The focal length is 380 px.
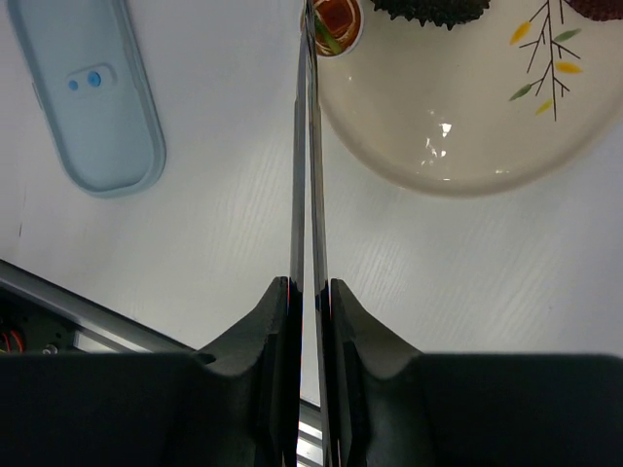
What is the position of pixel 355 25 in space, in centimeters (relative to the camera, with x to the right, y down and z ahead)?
(2.5, -13.0, 23.1)

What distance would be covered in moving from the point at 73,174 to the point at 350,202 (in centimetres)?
24.7

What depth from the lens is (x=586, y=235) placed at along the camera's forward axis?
0.264m

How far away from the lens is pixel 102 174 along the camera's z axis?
0.330 m

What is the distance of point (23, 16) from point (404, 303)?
38.2 centimetres

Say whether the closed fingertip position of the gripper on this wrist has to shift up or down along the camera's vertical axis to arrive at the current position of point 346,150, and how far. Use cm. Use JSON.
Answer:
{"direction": "up", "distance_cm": 8.4}

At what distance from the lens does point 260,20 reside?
0.880ft

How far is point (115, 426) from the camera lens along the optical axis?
0.100 feet

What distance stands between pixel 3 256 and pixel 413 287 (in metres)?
0.404

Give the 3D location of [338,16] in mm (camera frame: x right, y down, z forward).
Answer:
(14, -136, 232)

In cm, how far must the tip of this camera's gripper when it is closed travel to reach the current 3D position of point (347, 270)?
16.3

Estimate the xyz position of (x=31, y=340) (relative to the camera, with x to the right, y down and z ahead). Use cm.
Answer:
(-29.8, 10.8, 39.6)

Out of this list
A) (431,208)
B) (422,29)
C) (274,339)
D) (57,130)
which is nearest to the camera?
(274,339)

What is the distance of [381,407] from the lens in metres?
0.051

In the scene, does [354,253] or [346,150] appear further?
[354,253]

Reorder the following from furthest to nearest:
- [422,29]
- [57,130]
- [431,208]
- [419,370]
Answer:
[57,130]
[431,208]
[422,29]
[419,370]

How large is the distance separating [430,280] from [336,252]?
3.03 inches

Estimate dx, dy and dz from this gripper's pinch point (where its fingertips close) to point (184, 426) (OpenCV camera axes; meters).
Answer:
(-0.012, 0.001, -0.108)

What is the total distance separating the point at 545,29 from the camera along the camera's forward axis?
22.9 cm

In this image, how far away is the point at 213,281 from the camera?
0.340m

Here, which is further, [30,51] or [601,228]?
[30,51]

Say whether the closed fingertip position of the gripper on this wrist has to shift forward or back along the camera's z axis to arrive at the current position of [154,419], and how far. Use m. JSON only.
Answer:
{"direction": "back", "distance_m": 0.116}

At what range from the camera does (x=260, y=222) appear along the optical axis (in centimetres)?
31.4

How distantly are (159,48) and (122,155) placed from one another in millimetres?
92

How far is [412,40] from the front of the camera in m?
0.247

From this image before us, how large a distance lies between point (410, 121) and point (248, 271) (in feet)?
0.585

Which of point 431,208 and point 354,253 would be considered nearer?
point 431,208
